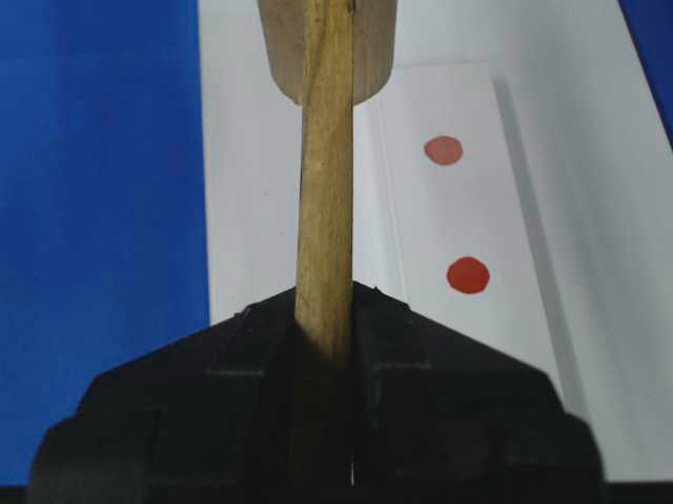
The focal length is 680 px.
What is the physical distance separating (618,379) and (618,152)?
0.110 meters

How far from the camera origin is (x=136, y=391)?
3.19 inches

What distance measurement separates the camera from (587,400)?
280 millimetres

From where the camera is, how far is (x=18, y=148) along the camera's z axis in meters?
0.348

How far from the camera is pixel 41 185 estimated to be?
33.9 cm

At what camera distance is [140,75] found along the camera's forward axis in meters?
0.360

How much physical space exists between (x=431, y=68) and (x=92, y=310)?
196mm

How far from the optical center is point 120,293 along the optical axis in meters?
0.315

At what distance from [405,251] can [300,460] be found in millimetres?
182

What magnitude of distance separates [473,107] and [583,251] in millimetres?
83

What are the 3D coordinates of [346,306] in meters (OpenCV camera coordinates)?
(0.003, 0.008, 0.121)

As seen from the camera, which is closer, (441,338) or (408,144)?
(441,338)

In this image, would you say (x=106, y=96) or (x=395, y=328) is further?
(x=106, y=96)

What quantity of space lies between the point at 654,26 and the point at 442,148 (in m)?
0.145

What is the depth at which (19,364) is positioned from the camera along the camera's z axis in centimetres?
30.5

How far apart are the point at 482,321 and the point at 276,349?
0.631 feet

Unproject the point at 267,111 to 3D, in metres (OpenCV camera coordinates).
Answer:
(-0.032, -0.076, 0.343)

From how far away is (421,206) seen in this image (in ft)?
0.978

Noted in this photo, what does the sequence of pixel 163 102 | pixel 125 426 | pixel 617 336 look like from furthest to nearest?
pixel 163 102, pixel 617 336, pixel 125 426

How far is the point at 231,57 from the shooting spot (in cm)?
35.7

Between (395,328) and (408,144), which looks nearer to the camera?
(395,328)

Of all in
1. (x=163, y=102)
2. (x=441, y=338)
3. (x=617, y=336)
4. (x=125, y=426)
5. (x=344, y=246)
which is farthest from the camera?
(x=163, y=102)

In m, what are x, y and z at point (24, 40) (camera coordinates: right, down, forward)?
(-0.168, -0.121, 0.372)
